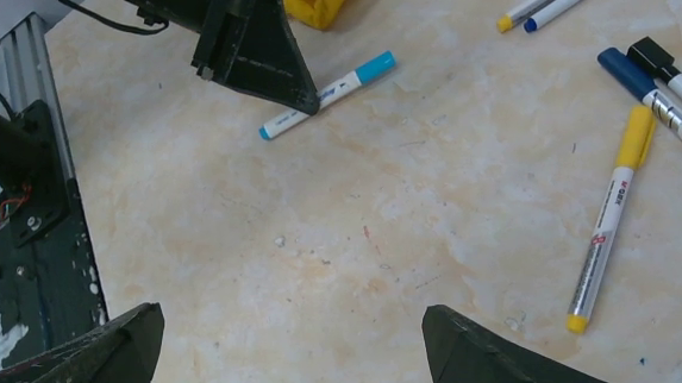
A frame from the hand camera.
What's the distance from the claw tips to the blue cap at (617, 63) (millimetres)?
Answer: roughly 279 millimetres
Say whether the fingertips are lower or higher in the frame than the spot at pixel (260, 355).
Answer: higher
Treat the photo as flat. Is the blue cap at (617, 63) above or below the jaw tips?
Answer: above
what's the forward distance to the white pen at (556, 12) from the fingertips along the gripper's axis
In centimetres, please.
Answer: roughly 25.6 centimetres
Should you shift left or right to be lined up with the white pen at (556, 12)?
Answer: right
